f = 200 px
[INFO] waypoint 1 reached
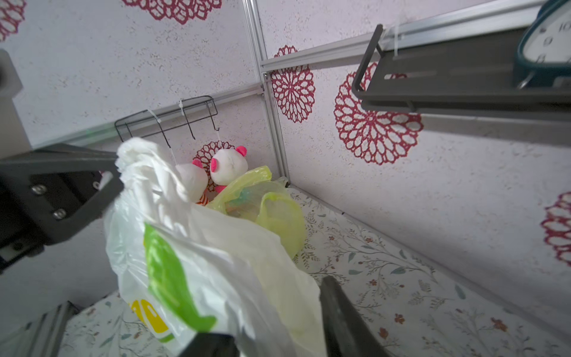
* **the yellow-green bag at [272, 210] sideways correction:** Left 2.3 centimetres
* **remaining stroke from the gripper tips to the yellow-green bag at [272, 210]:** 26.5 centimetres
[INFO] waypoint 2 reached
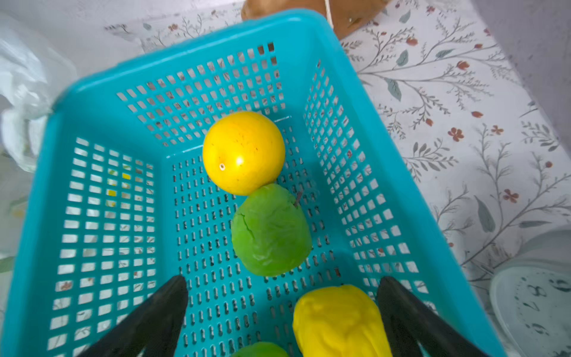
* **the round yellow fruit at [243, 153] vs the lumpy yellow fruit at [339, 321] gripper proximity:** The lumpy yellow fruit
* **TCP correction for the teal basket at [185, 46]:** Left 9.5 centimetres, then up 10.5 centimetres
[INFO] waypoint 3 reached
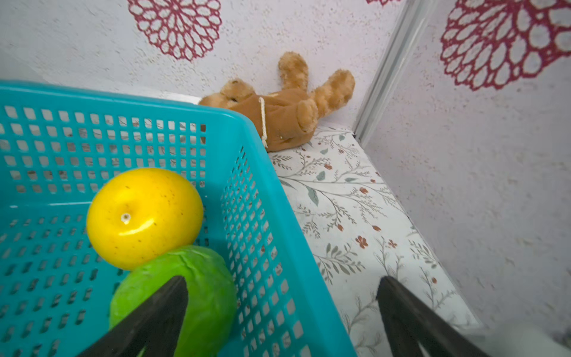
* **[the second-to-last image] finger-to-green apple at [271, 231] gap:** 7.8 centimetres
